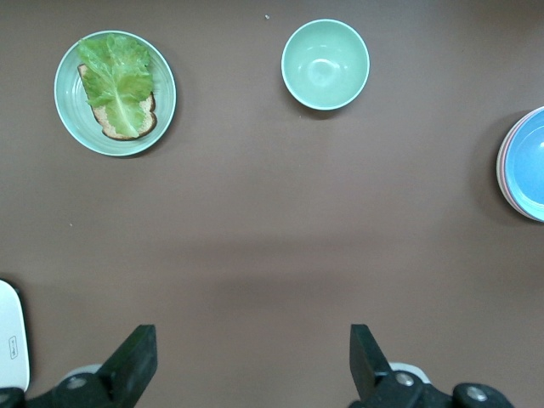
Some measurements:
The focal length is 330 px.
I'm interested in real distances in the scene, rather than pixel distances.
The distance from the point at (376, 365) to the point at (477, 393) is 3.1 centimetres.
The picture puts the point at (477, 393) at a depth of 9.4 centimetres.
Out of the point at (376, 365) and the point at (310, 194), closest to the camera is the point at (376, 365).
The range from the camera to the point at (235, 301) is 59.3 centimetres.
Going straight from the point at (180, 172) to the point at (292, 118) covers 21.4 centimetres.
